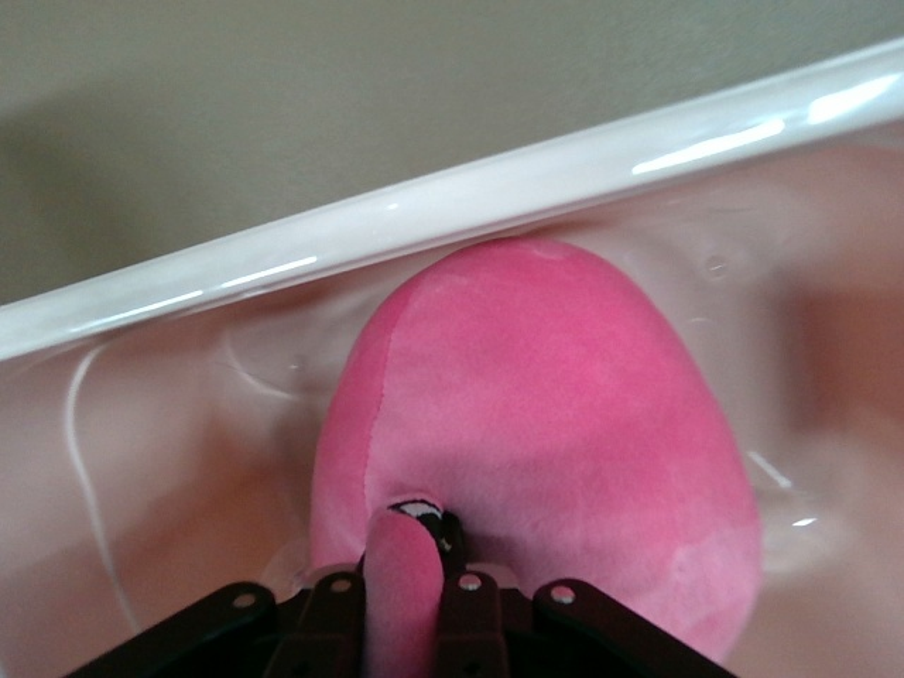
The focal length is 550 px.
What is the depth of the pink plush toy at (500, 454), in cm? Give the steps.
Actual size ≈ 13.9 cm
Endpoints: (317, 465), (733, 442)
Size in pixels = √((733 − 317)² + (465 − 442)²) = 417 px
Depth = focal length × actual size ÷ size in pixels = 550 × 13.9 ÷ 417 = 18.3 cm
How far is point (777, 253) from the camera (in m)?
0.233
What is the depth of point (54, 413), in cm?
18.5
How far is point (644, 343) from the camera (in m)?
0.182
